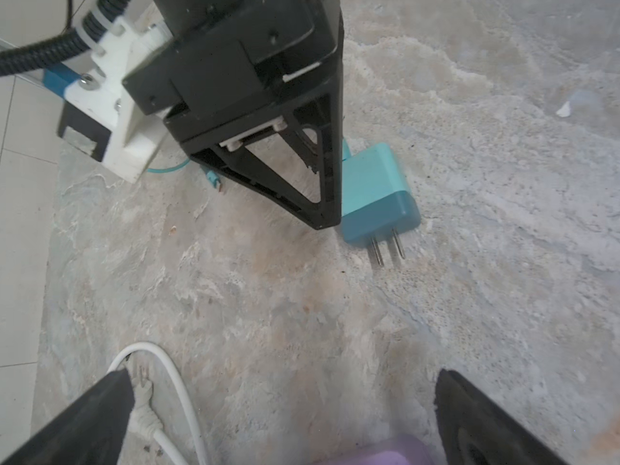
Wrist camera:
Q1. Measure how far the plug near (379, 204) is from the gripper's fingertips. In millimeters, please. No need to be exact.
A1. ~108 millimetres.

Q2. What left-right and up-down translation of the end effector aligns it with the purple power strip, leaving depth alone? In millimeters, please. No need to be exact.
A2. Right: 52 millimetres, down: 67 millimetres.

